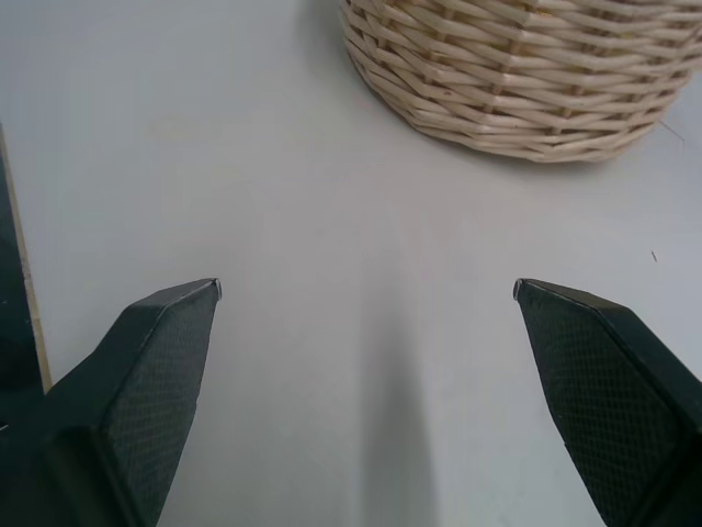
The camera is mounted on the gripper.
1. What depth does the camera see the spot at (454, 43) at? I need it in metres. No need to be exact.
approximately 0.19 metres
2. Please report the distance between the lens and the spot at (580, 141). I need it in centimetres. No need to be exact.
approximately 22 centimetres
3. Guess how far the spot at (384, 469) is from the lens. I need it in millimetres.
approximately 124 millimetres
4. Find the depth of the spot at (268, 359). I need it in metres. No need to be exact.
approximately 0.14 metres
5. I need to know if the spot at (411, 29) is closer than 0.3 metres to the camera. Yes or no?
yes
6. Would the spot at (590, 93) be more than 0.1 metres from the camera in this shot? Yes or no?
yes
